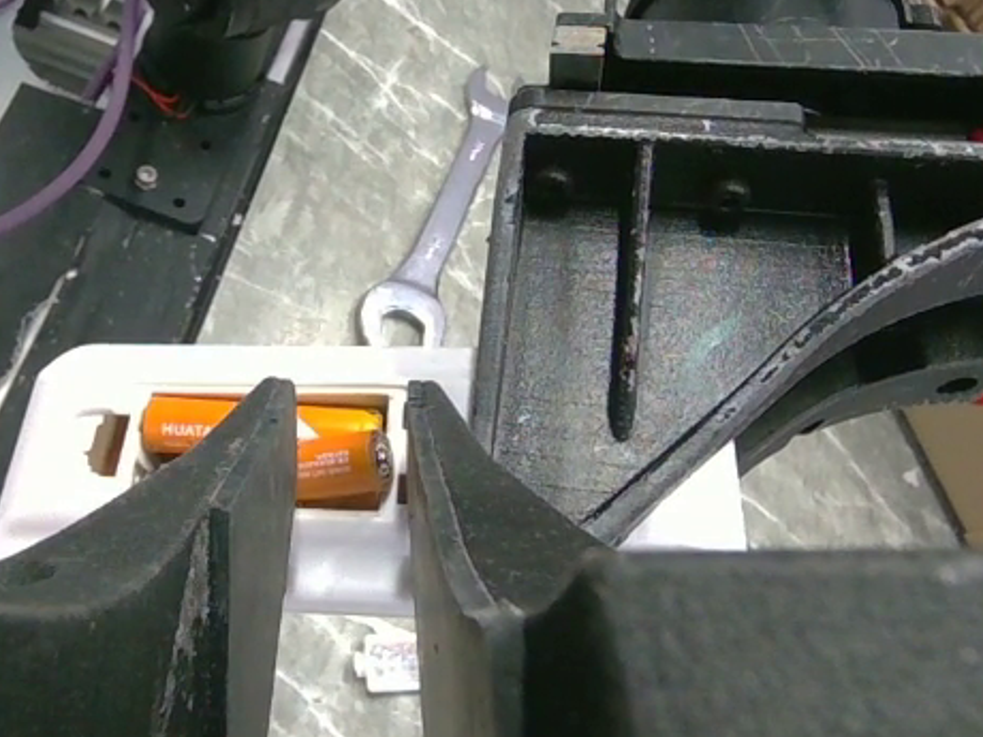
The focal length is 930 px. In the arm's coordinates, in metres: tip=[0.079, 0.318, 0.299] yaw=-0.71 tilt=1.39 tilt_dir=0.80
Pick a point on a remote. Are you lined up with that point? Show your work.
Remote: at (63, 485)
Where the gripper would land if lowered vertically: (324, 430)
Gap right in the picture ≈ -0.042 m
Gap up in the picture ≈ -0.007 m
Picture right, in the arm's axes = (cos(yaw), sin(yaw)) = (cos(-0.71), sin(-0.71)) = (0.758, -0.652)
Picture up, in the arm's axes = (-sin(yaw), cos(yaw)) = (0.652, 0.758)
Move = gap right × picture right + gap up × picture up = -0.042 × (0.758, -0.652) + (-0.007) × (0.652, 0.758) = (-0.036, 0.022) m
Goal = tip + move = (0.079, 0.318) + (-0.036, 0.022) = (0.043, 0.340) m
Length of the move = √((-0.036)² + 0.022²) = 0.042 m
Lined up (within 0.02 m)? 0.042 ≥ 0.02, so no
